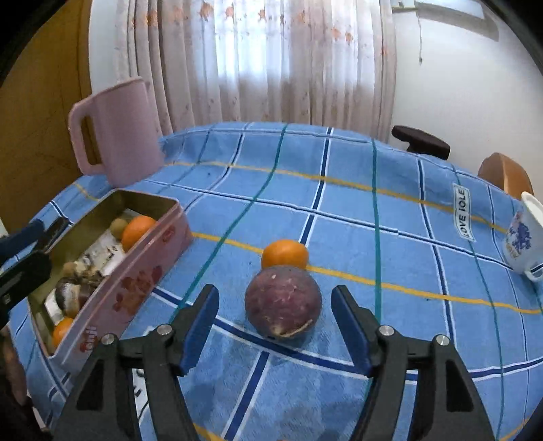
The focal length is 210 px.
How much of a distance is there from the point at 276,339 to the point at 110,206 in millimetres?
279

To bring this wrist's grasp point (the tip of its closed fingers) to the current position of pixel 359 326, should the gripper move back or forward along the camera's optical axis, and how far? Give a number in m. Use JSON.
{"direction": "back", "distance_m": 0.053}

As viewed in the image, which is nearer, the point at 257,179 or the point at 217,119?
the point at 257,179

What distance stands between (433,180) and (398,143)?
2154mm

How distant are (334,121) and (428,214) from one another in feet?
4.952

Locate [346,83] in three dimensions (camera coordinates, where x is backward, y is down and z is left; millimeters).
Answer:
(-1284, -1211, -589)

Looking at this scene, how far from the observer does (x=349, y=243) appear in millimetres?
203

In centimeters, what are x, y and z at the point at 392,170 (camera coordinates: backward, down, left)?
(-26.2, -9.3, -17.6)

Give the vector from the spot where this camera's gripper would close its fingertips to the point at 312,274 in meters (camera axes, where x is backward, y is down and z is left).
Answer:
(-0.048, -0.001, -0.033)

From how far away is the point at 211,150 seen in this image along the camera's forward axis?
363 mm

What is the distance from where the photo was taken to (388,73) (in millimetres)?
1406

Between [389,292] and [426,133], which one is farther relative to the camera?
[426,133]

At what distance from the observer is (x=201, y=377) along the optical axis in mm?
112

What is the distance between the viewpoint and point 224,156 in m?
0.352

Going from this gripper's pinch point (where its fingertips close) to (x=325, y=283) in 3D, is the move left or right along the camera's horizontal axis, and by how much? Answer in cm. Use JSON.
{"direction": "right", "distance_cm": 4.2}

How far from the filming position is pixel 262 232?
0.218 m

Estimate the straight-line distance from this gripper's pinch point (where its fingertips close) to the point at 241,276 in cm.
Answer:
5.5

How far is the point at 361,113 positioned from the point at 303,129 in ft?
5.700

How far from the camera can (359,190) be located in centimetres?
27.3

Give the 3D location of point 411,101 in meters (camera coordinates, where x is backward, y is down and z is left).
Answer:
(-1.555, -1.435, -1.497)

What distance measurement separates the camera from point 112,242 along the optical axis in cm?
21.4

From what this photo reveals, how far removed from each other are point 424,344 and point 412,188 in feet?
0.854

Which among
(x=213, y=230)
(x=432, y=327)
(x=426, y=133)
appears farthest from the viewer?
(x=426, y=133)

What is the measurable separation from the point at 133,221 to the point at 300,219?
180mm

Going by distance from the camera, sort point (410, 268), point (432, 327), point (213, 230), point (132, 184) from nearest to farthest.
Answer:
point (432, 327)
point (410, 268)
point (213, 230)
point (132, 184)

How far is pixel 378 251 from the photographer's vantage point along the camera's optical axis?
19.2 centimetres

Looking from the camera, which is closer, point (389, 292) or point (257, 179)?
point (389, 292)
